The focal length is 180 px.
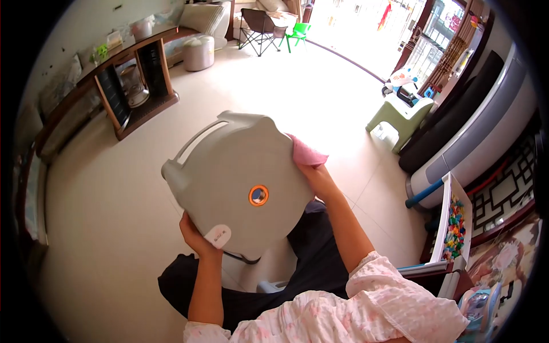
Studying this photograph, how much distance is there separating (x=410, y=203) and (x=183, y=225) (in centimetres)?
142.4

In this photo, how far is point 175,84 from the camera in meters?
1.361

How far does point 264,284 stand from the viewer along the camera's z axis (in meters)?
0.677

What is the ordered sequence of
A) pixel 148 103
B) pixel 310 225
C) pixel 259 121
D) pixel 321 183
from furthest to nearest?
pixel 148 103 > pixel 310 225 > pixel 321 183 > pixel 259 121

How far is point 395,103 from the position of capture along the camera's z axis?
1359mm

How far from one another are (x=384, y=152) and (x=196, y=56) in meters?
1.943

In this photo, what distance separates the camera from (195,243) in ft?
0.921

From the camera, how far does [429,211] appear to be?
107.2 cm

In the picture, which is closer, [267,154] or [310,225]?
[267,154]

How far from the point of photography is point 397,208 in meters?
1.060

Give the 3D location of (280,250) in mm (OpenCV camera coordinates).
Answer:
(5, 380, 824)

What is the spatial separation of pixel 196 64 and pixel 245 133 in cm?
169.1

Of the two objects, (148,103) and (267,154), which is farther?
(148,103)

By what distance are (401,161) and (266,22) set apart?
77.22 inches

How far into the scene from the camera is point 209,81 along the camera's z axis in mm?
1486

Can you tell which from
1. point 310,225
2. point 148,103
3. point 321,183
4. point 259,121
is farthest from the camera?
point 148,103

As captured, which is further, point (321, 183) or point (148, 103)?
point (148, 103)

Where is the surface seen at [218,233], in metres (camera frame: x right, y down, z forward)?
(-0.105, 0.102, 0.278)

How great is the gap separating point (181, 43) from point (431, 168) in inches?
101.84

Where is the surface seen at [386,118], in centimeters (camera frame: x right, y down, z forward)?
(87.7, -45.8, 120.1)

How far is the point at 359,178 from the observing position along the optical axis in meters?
1.118

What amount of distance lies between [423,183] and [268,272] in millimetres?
1174

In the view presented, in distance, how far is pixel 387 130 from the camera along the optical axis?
153.6cm
